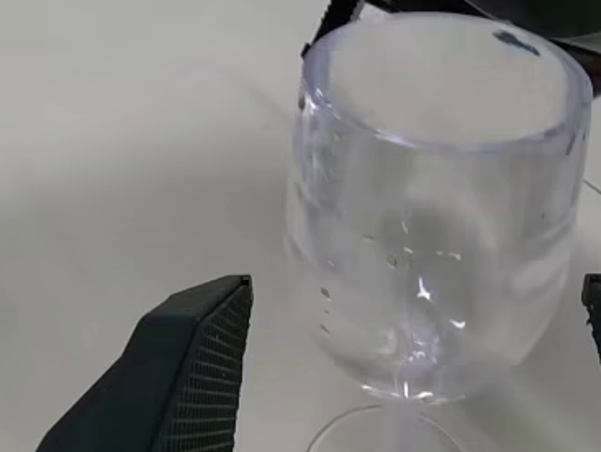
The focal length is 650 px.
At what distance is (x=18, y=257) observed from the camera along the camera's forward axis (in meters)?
0.34

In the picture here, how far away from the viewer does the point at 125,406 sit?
0.07m

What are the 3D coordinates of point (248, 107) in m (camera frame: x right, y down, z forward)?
(-0.034, -0.080, 0.442)

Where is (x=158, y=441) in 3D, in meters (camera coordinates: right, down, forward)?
(-0.014, 0.021, 0.062)

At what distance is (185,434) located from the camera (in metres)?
0.07

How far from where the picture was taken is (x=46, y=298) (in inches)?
12.63

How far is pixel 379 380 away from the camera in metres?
0.15

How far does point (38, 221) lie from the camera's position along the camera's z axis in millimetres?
361

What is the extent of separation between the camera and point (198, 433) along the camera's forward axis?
73 mm

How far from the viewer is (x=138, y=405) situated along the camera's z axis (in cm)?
6.6

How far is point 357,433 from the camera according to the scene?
0.26 meters
